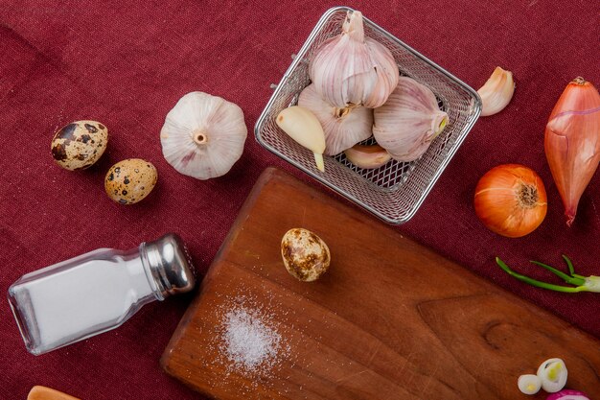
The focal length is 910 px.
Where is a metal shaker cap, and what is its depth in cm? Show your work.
Pixel: (169, 265)
Edge pixels: (157, 239), (182, 292)
Apparent size = sqrt((182 - 157)^2 + (292 - 239)^2) = 59 px
Physical size ≈ 3.2 cm
Distance from the camera = focal length * physical size / apparent size = 910 * 3.2 / 59 = 49.4 cm
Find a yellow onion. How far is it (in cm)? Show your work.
Pixel: (511, 200)
Edge pixels: (488, 171), (534, 229)
Apparent size = sqrt((534 - 488)^2 + (229 - 171)^2) = 74 px
Physical size ≈ 4.3 cm
Distance from the camera = focal length * physical size / apparent size = 910 * 4.3 / 74 = 52.9 cm
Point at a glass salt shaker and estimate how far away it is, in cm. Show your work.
Pixel: (97, 291)
Edge pixels: (16, 321), (189, 258)
Apparent size = sqrt((189 - 16)^2 + (321 - 258)^2) = 184 px
Physical size ≈ 10.3 cm
Distance from the camera = focal length * physical size / apparent size = 910 * 10.3 / 184 = 50.9 cm
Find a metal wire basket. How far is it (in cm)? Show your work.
Pixel: (394, 176)
Edge pixels: (277, 87), (450, 158)
Apparent size = sqrt((450 - 277)^2 + (158 - 87)^2) = 187 px
Physical size ≈ 10.5 cm
Distance from the camera = focal length * physical size / apparent size = 910 * 10.5 / 187 = 51.1 cm
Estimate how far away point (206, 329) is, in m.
0.520
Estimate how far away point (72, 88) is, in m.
0.549
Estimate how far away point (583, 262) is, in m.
0.558
